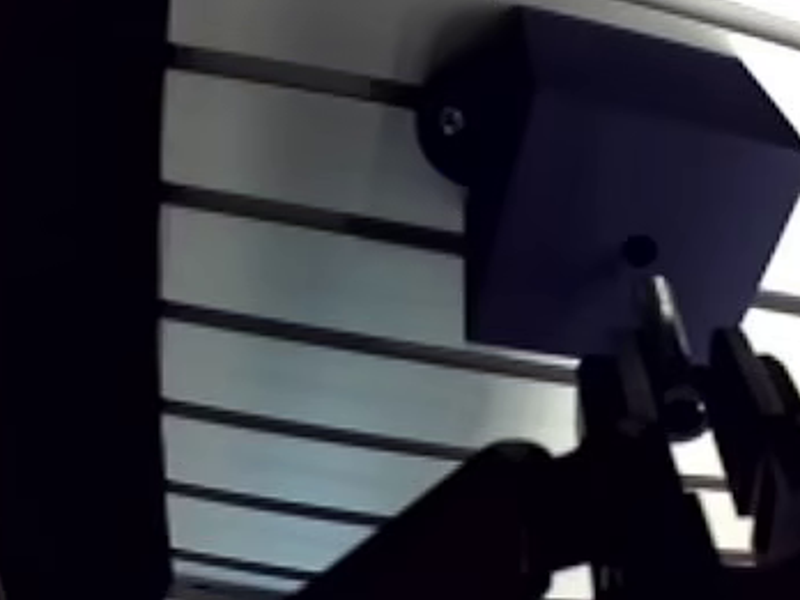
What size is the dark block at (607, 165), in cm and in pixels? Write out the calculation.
Actual size ~ 9.7 cm
Edges: (566, 355), (637, 32)
Size in pixels = sqrt((637 - 566)**2 + (355 - 32)**2) = 331 px
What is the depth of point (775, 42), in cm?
27.0
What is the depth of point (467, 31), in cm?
26.0
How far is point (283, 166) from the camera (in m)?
0.281
